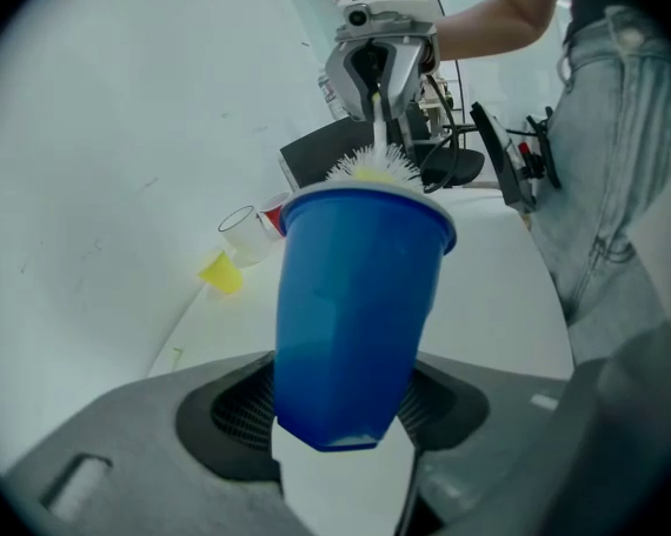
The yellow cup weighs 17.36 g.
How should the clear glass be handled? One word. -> Carefully
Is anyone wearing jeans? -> Yes, on the right
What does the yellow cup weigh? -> 17.36 g
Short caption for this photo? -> Robot grippers cleaning a cup
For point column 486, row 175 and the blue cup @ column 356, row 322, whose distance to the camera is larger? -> Point column 486, row 175.
